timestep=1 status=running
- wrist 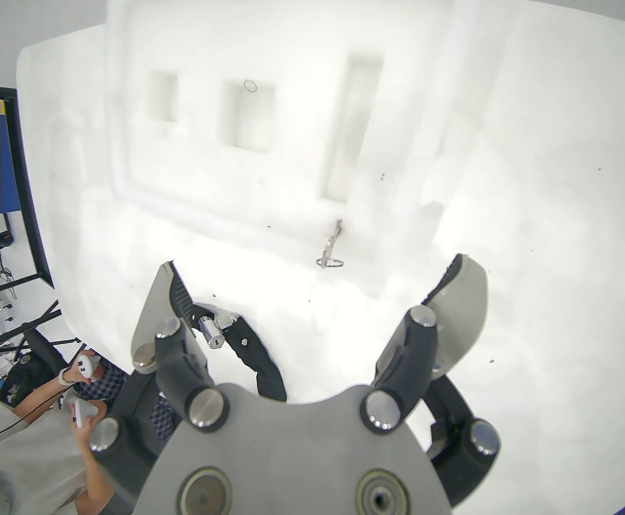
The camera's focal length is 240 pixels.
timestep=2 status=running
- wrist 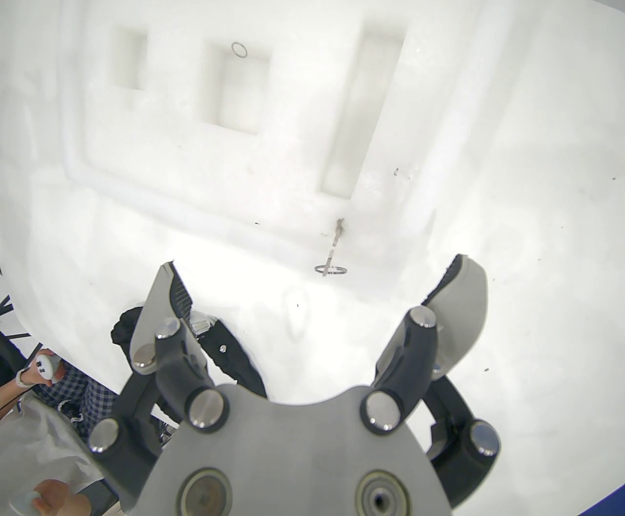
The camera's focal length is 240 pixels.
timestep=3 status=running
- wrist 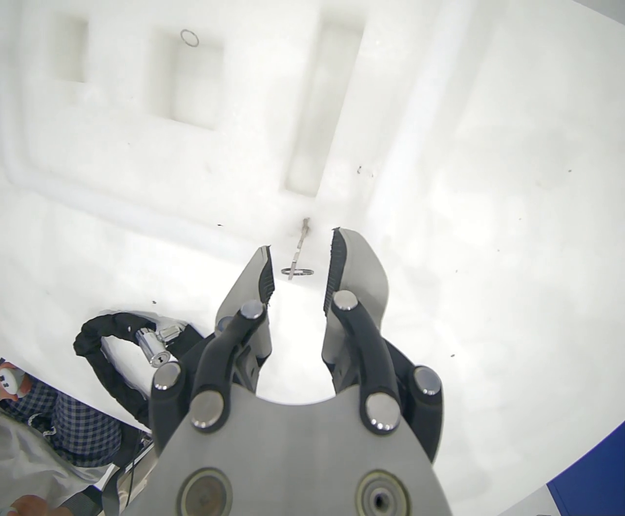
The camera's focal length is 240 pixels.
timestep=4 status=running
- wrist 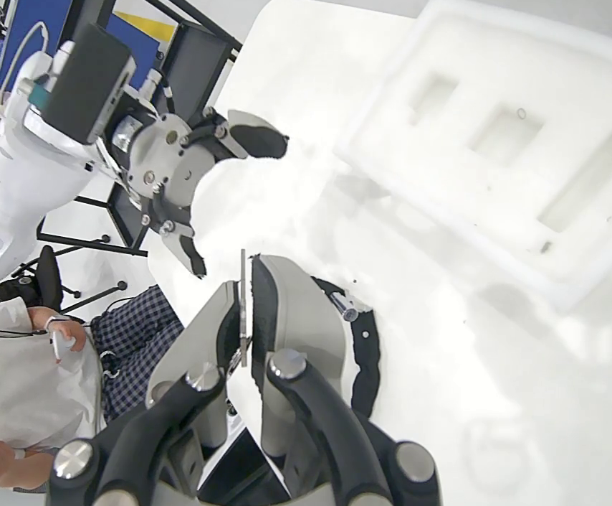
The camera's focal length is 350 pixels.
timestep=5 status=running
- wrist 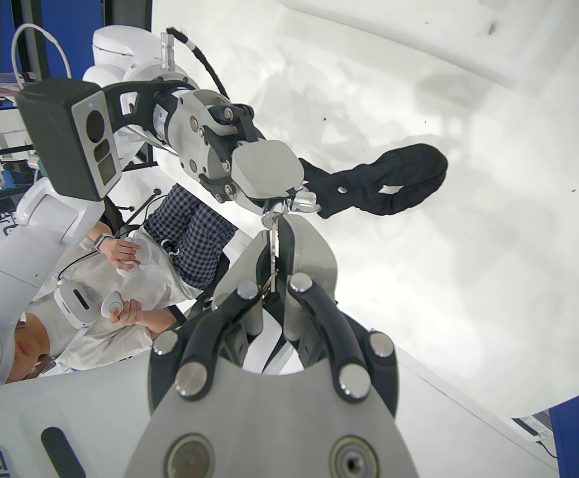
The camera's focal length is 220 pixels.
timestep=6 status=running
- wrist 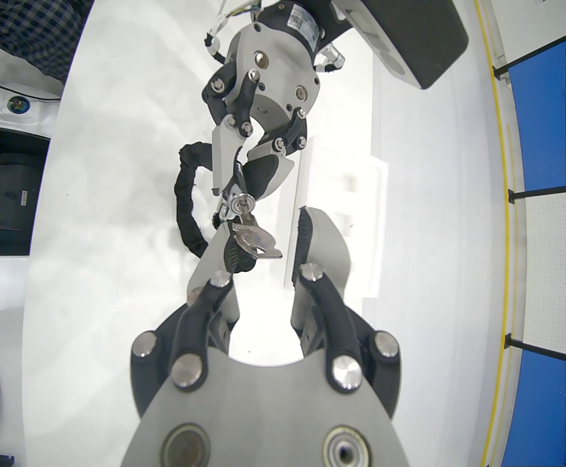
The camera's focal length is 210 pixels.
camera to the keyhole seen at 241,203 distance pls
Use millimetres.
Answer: 153 mm
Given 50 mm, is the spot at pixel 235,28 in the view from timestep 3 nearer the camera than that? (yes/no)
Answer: no
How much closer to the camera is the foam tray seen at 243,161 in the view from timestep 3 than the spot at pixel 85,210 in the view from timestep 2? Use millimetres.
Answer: 120 mm
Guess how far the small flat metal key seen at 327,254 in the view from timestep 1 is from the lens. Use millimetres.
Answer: 185 mm
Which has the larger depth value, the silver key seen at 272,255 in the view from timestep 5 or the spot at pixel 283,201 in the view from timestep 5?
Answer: the spot at pixel 283,201 in the view from timestep 5
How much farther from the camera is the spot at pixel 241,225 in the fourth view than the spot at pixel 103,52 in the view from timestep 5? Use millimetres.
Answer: 395 mm
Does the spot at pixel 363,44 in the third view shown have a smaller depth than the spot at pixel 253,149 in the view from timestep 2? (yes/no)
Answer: yes
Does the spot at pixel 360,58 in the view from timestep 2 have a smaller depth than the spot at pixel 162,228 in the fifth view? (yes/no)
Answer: yes
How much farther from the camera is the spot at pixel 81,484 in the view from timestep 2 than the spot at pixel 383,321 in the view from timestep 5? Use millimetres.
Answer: 166 mm
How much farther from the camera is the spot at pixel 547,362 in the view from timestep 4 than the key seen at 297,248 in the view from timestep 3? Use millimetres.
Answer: 170 mm
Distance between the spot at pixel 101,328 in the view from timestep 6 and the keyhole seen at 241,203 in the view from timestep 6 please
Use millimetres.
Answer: 333 mm
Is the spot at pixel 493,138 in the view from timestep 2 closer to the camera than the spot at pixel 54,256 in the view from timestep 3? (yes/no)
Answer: yes
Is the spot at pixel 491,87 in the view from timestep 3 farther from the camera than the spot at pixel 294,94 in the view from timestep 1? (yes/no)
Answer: no
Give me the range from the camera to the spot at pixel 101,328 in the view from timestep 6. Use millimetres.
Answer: 307 mm
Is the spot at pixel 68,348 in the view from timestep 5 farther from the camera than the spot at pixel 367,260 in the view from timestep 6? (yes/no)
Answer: yes
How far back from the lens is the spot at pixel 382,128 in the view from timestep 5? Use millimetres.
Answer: 287 mm
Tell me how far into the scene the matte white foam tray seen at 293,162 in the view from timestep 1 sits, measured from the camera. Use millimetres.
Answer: 183 mm
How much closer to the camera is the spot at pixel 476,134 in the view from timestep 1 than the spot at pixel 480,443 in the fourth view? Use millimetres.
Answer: 192 mm
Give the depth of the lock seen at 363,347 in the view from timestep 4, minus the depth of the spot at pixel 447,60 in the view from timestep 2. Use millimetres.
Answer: 304 mm
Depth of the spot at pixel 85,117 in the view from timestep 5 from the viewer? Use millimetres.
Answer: 109 mm
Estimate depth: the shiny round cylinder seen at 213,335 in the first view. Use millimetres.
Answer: 262 mm
